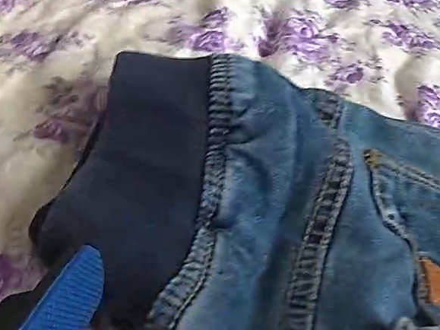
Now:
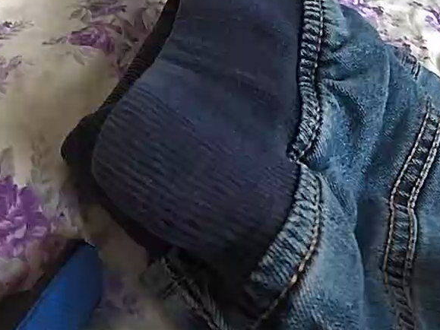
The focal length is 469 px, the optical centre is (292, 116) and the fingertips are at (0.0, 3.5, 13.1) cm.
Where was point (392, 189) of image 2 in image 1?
[305, 230]
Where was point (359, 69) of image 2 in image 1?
[262, 129]
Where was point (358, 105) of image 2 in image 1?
[261, 163]
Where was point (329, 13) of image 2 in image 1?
[234, 81]
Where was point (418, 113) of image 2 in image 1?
[324, 158]
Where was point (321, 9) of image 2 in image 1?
[227, 79]
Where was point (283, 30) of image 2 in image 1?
[193, 106]
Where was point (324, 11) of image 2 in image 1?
[230, 80]
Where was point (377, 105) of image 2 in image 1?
[281, 159]
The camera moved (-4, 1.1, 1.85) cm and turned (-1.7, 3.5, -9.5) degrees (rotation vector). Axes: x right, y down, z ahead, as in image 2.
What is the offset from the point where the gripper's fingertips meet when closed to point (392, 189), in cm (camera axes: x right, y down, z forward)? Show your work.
Match in image 1: (305, 230)
Lens distortion: small
Corrected for the turn = (305, 230) rotated by (1.7, -3.5, 9.5) degrees = (259, 214)
Disparity in x = 259 - 392 = -133 px
Pixels from centre = 259 - 292 = -33 px
Depth = (focal length · move right - pixels from centre · move ahead) / disparity = (469 · (-4) - (-33) · 1.85) / (-133) = (-1876 - (-61.05)) / (-133) = -1814.95 / (-133) = 13.6 cm
Right of the camera = (x - centre x) · depth / focal length = (392 - 292) · 13.6 / 469 = 2.9 cm
Down from the camera = (y - centre y) · depth / focal length = (189 - 116) · 13.6 / 469 = 2.1 cm
From the fingertips = (right, down, depth) - fingertips = (2.9, 2.1, 13.6) - (0.0, 3.5, 13.1) = (2.9, -1.4, 0.5) cm
Between the fingers? maybe
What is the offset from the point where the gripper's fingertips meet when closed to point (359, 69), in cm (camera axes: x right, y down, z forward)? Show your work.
Match in image 1: (262, 129)
Lens distortion: small
Corrected for the turn = (262, 129) rotated by (1.7, -3.5, 9.5) degrees = (233, 108)
Disparity in x = 233 - 359 = -126 px
Pixels from centre = 233 - 292 = -59 px
Depth = (focal length · move right - pixels from centre · move ahead) / disparity = (469 · (-4) - (-59) · 1.85) / (-126) = (-1876 - (-109.15)) / (-126) = -1766.85 / (-126) = 14.0 cm
Right of the camera = (x - centre x) · depth / focal length = (359 - 292) · 14.0 / 469 = 2.0 cm
Down from the camera = (y - centre y) · depth / focal length = (69 - 116) · 14.0 / 469 = -1.4 cm
From the fingertips = (right, down, depth) - fingertips = (2.0, -1.4, 14.0) - (0.0, 3.5, 13.1) = (2.0, -4.9, 0.9) cm
Between the fingers? no
